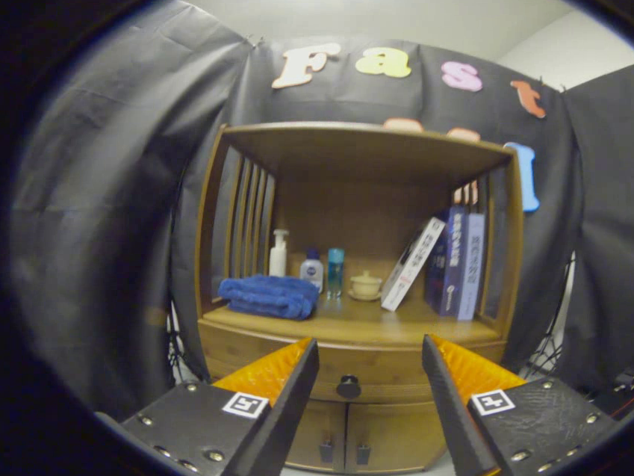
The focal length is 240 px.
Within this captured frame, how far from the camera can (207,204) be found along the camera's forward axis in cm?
39.6

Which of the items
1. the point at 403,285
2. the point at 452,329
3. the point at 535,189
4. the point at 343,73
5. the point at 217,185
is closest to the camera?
the point at 452,329

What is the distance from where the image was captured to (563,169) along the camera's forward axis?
565 millimetres

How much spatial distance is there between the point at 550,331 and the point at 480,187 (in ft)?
3.107

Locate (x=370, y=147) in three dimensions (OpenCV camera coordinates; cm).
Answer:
(9.3, -20.1, 43.4)

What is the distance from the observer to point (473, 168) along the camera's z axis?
0.430 meters

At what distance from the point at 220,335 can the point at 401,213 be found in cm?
58.2

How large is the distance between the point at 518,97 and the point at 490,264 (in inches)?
39.42

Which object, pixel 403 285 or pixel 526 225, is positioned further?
pixel 526 225

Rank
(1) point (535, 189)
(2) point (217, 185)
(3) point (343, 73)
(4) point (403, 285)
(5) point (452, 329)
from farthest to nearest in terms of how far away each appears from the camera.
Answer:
(3) point (343, 73), (1) point (535, 189), (4) point (403, 285), (2) point (217, 185), (5) point (452, 329)

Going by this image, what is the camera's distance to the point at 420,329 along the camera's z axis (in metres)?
0.381

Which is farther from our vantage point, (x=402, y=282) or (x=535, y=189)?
(x=535, y=189)

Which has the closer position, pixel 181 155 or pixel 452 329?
pixel 452 329

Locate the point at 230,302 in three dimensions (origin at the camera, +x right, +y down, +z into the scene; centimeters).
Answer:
(-17.8, 14.1, 45.2)

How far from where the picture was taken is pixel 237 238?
1.748ft

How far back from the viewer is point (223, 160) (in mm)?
425

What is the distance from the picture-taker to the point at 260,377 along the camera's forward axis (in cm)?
9.4

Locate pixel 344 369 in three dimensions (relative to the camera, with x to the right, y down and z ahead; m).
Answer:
(0.031, 0.234, 0.330)

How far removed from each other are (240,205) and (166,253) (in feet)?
1.555

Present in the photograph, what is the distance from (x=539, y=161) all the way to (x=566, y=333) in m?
0.883

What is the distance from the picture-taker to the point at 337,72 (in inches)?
30.63

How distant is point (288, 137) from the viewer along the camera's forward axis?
1.398 feet

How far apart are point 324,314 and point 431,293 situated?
0.895 ft
